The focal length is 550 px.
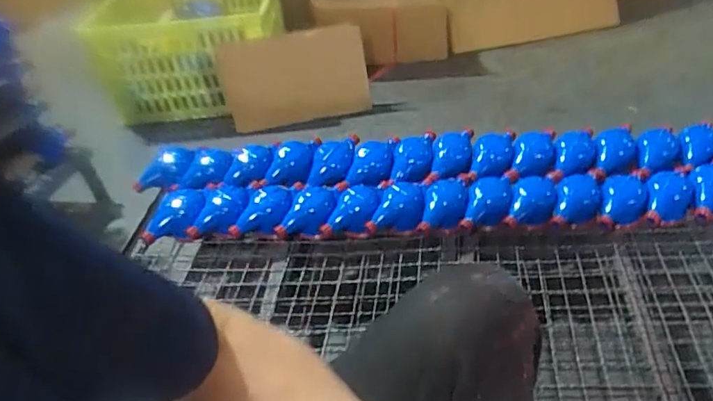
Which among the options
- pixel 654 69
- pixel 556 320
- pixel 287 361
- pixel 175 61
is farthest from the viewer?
pixel 175 61

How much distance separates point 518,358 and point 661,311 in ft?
1.705

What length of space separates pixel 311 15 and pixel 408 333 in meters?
1.753

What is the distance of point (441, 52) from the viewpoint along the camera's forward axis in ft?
6.310

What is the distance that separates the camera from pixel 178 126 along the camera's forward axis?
171.2 centimetres

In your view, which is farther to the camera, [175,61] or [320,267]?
[175,61]

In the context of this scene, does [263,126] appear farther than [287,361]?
Yes

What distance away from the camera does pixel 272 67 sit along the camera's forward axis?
5.477 feet

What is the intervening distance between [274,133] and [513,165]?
0.831 metres

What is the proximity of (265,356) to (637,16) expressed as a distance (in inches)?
84.29

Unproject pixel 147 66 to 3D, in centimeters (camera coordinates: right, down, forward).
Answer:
(-59.2, -38.9, 167.3)

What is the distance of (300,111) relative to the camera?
168.2cm

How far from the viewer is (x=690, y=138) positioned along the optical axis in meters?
0.977

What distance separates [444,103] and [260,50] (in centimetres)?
55.7

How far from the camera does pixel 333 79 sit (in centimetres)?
159.3

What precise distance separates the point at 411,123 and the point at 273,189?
609mm

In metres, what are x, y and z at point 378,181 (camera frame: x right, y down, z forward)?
(0.048, -0.041, 1.142)

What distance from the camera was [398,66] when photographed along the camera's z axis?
6.256 ft

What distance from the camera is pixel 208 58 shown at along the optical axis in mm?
1679

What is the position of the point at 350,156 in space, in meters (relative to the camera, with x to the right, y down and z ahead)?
(-0.009, -0.092, 1.151)

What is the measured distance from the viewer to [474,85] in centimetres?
159.2

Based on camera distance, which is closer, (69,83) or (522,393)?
(522,393)

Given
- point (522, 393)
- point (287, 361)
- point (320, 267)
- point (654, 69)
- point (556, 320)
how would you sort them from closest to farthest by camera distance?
1. point (287, 361)
2. point (522, 393)
3. point (556, 320)
4. point (320, 267)
5. point (654, 69)
